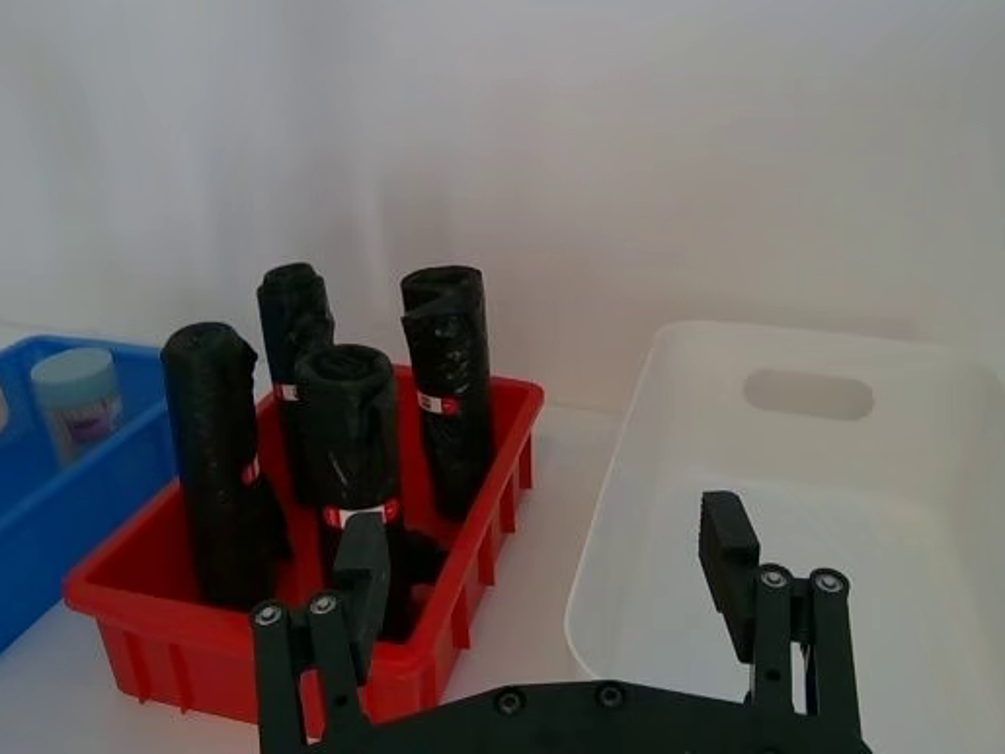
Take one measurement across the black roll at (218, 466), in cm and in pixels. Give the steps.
Physical size ≈ 3.6 cm
Edges: (181, 473), (256, 460)
Apparent size = √((256 − 181)² + (473 − 460)²) = 76 px
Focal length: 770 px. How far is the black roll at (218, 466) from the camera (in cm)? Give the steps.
Depth = focal length × physical size / apparent size = 770 × 3.6 / 76 = 36.5 cm
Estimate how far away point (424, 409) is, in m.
0.459
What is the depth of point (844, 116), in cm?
48.7
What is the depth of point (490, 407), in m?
0.472
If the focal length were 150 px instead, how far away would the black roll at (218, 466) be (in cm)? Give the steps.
Depth = focal length × physical size / apparent size = 150 × 3.6 / 76 = 7.1 cm
